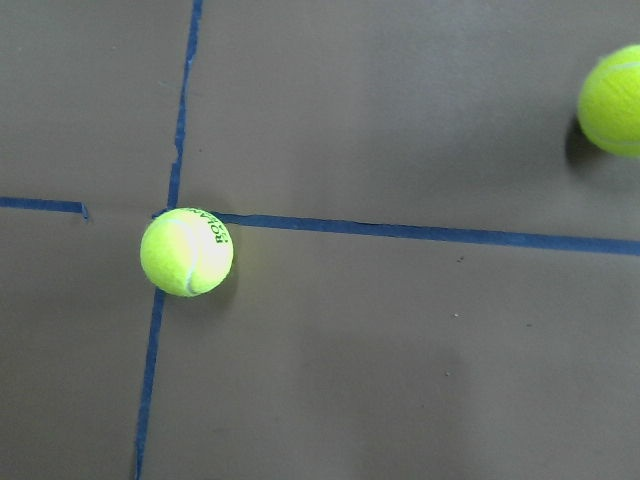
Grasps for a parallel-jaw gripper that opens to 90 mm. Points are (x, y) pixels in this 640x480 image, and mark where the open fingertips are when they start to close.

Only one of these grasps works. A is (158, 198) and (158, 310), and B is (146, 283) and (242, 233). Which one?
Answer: B

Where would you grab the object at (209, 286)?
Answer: [[183, 310], [200, 196]]

